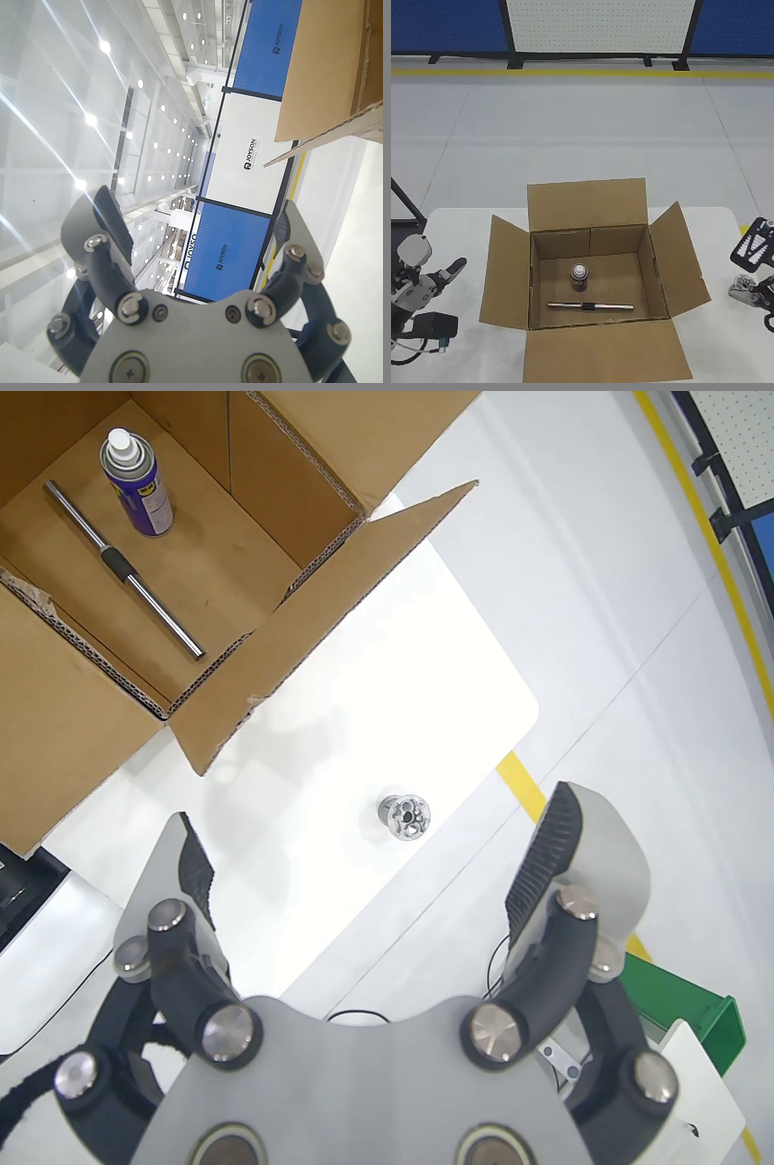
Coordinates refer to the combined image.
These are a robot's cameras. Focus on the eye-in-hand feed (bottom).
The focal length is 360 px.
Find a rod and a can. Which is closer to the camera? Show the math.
Rod: pixel (124, 570), depth ≈ 35.9 cm
Can: pixel (135, 482), depth ≈ 28.9 cm
Comparison: 28.9 < 35.9
Closer to the camera: can
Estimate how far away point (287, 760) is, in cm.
44.8
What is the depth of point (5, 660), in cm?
22.2
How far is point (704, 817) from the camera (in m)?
1.728
